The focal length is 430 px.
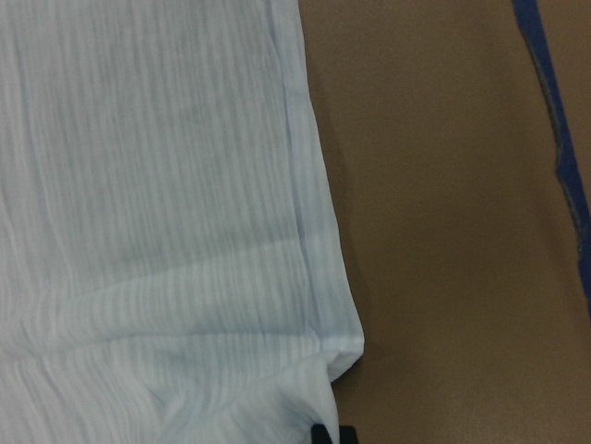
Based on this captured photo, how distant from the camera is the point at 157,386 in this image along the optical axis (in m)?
0.194

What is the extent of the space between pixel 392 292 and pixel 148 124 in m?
0.131

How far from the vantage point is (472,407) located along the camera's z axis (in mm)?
186

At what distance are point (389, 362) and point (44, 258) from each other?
0.534ft

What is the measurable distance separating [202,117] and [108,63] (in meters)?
0.049

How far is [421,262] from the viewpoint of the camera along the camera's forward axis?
185mm

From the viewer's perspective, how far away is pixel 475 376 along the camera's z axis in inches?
7.29

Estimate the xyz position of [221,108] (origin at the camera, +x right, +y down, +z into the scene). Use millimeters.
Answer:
(-33, -49, 188)

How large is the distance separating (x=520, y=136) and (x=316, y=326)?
11.9 centimetres

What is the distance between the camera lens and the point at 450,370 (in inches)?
7.32

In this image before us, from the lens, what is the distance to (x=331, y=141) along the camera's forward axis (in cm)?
18.5

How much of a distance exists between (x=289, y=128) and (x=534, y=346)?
14.1 centimetres

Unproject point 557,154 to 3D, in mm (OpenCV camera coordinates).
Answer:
(110, -28, 179)

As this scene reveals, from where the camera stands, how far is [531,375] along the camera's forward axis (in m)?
0.184

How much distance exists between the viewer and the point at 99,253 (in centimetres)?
19.4

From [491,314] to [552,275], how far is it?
30 millimetres

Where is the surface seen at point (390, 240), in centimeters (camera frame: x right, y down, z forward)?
(4.1, 0.9, 18.5)

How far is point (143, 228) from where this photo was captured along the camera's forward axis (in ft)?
0.632
